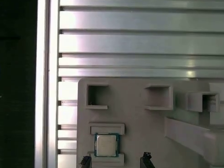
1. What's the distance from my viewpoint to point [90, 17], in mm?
312 millimetres, roughly.
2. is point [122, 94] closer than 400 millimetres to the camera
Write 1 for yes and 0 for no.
1
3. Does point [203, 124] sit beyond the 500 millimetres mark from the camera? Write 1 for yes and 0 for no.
0
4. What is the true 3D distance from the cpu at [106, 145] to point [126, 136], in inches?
That's roughly 1.5 inches.
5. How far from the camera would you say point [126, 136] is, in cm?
29.2 centimetres, roughly.
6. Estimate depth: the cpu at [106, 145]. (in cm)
Looks like 27.5 centimetres.
